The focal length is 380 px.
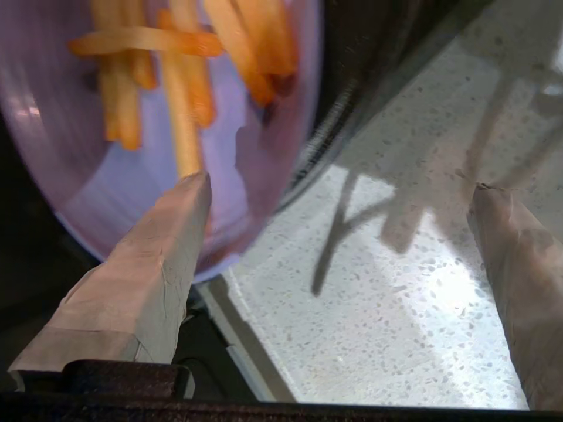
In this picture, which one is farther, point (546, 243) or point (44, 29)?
point (44, 29)

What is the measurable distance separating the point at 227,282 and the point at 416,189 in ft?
0.525

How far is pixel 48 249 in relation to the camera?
234 mm

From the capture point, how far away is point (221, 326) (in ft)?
0.942

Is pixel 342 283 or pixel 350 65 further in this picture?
pixel 342 283

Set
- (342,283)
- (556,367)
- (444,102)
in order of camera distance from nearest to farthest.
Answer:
1. (556,367)
2. (444,102)
3. (342,283)

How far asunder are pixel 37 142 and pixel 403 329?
0.220 meters

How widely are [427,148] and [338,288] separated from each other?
0.098 m

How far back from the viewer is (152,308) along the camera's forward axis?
8.2 cm

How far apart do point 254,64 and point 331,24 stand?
0.029m

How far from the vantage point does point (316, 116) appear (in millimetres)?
125

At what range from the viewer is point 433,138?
16.9cm

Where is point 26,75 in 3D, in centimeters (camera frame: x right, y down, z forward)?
(-13.3, -7.1, 20.4)

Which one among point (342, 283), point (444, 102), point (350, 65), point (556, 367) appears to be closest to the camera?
point (556, 367)

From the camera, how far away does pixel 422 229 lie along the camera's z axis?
0.603 feet

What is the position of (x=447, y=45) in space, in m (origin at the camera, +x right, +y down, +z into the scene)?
(0.070, -0.070, 0.155)

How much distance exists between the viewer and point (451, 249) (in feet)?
0.583

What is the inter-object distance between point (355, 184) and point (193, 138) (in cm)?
8.7

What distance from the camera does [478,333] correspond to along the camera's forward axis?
18.1cm

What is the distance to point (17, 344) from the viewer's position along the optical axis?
196 millimetres

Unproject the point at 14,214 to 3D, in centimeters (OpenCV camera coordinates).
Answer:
(-15.6, 0.2, 23.0)
